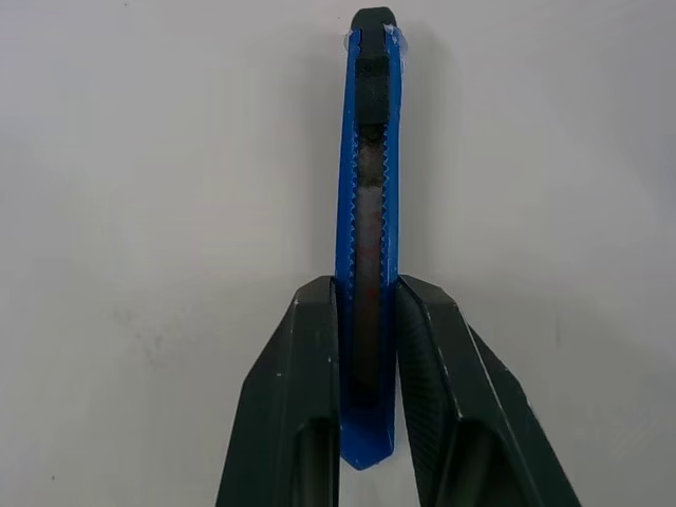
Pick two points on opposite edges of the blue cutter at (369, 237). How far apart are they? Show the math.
Real size ~ 1.4 cm
Edges: (336, 237), (397, 238)
Apparent size = sqrt((397 - 336)**2 + (238 - 237)**2) = 61 px
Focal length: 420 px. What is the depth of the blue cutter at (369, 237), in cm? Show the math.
Distance from the camera = focal length * real size / apparent size = 420 * 1.4 / 61 = 9.6 cm
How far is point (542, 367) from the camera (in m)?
0.092
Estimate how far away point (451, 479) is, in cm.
6.5
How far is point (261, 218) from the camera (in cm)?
10.9
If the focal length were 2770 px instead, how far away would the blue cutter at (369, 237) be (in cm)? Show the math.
Distance from the camera = focal length * real size / apparent size = 2770 * 1.4 / 61 = 63.6 cm
